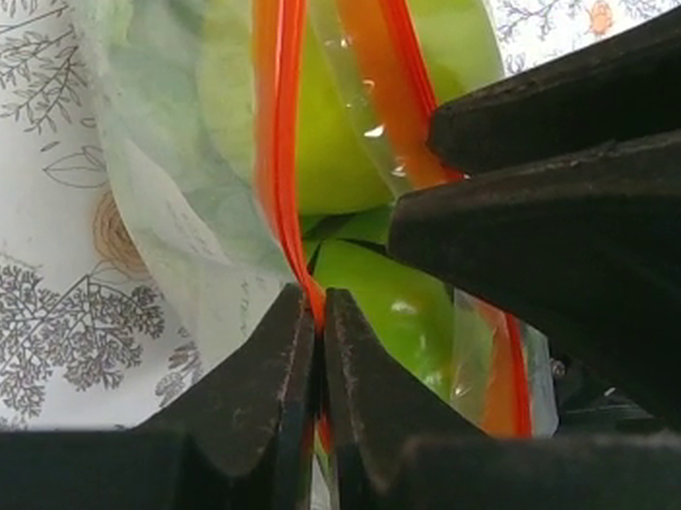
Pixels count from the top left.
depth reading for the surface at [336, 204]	16cm
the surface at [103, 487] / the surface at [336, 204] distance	13cm
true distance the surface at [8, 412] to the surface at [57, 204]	8cm
